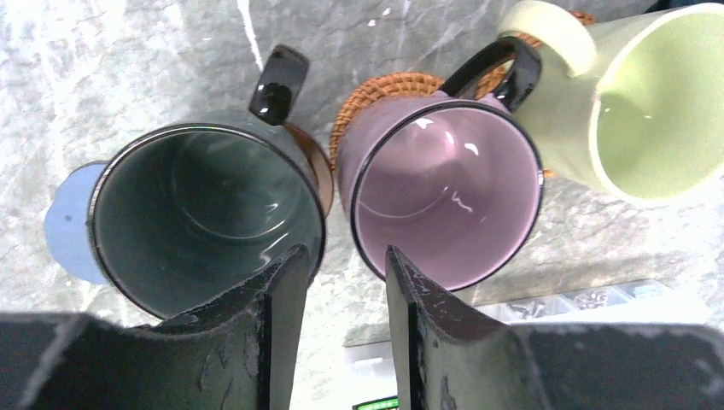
Query: Dragging the mouse pointer from the glossy mauve-grey ceramic mug located at (440,172) to the pale green-cream glazed mug located at (619,114) in this image, which way would it move, left or right?
A. left
B. right
Result: B
Query: If someone behind the camera can't find the pale green-cream glazed mug located at (619,114), should I say check to the left or right of the glossy mauve-grey ceramic mug located at (440,172)?
A. left
B. right
Result: B
